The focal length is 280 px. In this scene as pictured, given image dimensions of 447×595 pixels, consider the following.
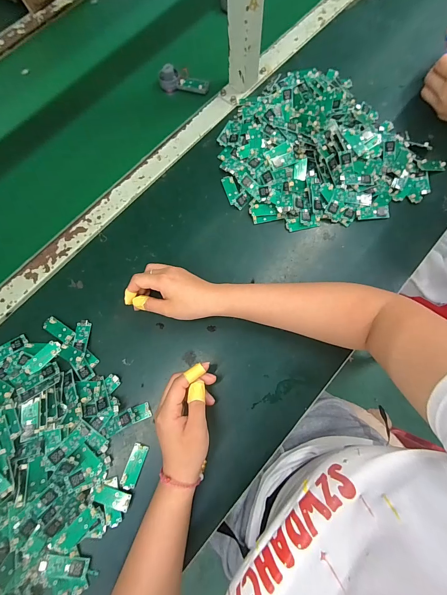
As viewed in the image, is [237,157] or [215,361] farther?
[237,157]

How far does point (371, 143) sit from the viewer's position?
0.440 m

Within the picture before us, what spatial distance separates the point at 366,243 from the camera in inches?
16.65

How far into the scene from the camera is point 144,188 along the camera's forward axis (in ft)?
1.508

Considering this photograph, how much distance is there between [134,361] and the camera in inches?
15.27

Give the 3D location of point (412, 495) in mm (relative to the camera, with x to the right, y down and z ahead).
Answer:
(126, 132, 187)

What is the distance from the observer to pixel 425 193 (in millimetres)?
436

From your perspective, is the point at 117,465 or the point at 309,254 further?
the point at 309,254

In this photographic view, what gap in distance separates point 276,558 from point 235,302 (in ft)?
0.789

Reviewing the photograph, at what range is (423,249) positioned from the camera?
1.354 ft

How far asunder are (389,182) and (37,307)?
570mm

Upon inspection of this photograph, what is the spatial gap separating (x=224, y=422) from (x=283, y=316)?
15.7 centimetres

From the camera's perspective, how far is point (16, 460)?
334 mm

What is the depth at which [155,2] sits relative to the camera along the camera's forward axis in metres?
0.643

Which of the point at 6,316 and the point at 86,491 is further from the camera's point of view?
the point at 6,316

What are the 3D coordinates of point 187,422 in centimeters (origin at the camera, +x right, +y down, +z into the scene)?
(-3.9, 13.6, 30.5)

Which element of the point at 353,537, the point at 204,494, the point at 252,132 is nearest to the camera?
the point at 353,537

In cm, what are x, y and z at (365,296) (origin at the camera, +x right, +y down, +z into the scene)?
(16.8, -0.1, 33.3)

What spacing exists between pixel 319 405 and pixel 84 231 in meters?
0.505

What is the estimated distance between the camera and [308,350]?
0.379 m

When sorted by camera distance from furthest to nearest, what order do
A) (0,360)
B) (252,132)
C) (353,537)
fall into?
(252,132) > (0,360) > (353,537)

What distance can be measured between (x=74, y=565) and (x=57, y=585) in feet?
0.084

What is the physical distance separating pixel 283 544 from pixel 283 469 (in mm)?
215
